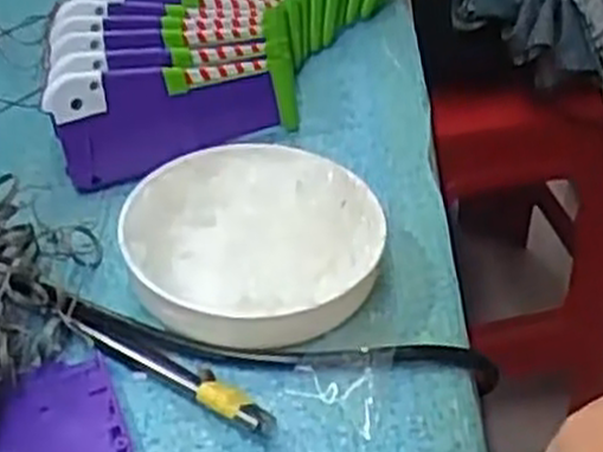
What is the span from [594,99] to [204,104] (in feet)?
2.028

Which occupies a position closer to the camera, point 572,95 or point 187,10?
point 187,10

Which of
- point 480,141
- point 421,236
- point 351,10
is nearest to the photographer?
point 421,236

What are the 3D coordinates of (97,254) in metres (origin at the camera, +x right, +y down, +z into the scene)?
(-0.086, 0.012, 0.393)

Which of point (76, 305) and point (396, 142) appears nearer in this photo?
point (76, 305)

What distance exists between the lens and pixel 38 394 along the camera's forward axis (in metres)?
0.343

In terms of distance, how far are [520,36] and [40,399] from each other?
0.702m

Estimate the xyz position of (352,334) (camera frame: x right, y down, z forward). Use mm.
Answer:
(20, 42, 360)

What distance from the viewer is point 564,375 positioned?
1257mm

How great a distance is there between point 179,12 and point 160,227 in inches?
5.47

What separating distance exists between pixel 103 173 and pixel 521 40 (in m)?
0.598

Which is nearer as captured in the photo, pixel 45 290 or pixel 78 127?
pixel 45 290

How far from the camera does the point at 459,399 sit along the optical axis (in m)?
0.345

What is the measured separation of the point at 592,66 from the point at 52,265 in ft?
2.251

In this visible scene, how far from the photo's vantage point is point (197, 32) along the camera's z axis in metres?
0.464

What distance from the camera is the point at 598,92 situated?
0.947 metres

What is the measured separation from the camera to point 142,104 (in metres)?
0.429

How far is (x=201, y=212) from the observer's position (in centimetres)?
40.3

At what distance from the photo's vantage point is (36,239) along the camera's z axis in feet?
1.269

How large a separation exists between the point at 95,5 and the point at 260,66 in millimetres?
91

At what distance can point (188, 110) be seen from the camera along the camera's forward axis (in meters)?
0.439

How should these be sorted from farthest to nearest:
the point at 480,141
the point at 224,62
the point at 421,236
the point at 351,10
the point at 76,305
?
1. the point at 480,141
2. the point at 351,10
3. the point at 224,62
4. the point at 421,236
5. the point at 76,305

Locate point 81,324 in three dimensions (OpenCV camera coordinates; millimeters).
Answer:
(-85, 38, 359)
